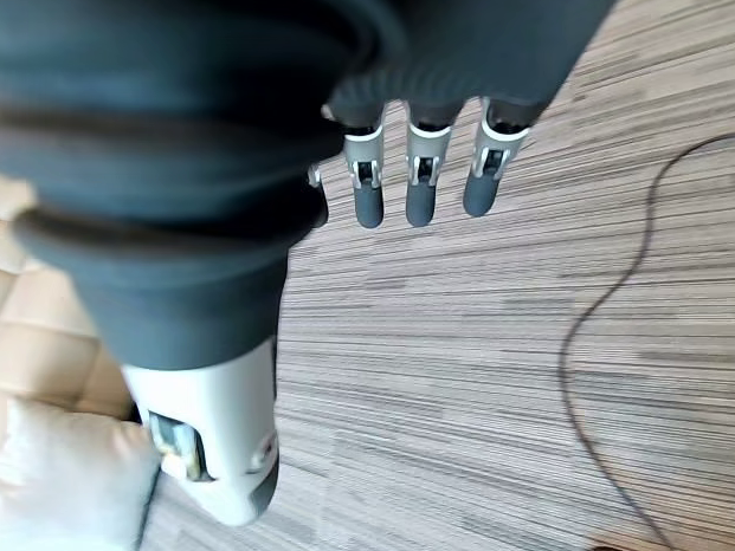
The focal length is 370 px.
Relative to the camera, the spot at (239, 440) sits at a depth of 3.2 inches.
Relative to the camera, the spot at (695, 221) sits at a depth of 23.0 inches.
Relative to the camera, the spot at (219, 449) sits at a depth of 3.1 inches.
